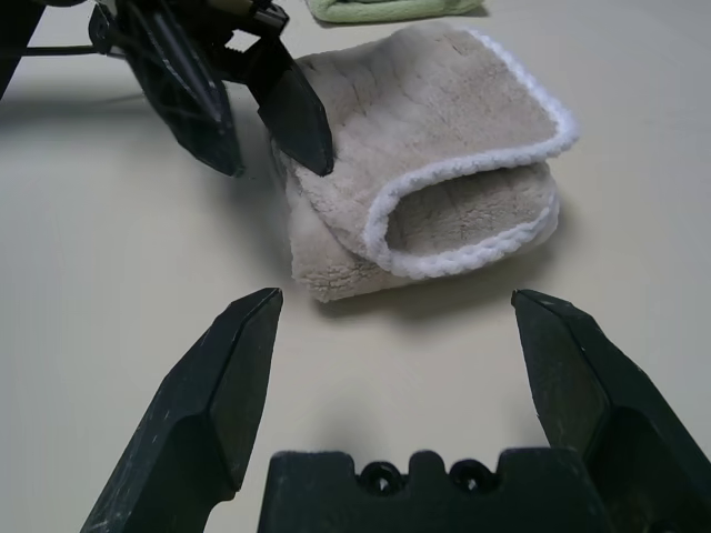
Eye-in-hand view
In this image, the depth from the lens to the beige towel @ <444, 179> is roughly 7.4 inches.
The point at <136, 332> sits 7.4 inches from the camera.
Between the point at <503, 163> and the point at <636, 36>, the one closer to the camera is the point at <503, 163>.
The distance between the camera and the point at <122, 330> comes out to 7.4 inches.
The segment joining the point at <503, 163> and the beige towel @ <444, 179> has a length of 1.1 inches.
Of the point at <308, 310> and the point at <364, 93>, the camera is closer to the point at <308, 310>.
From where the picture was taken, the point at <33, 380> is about 6.8 inches away.
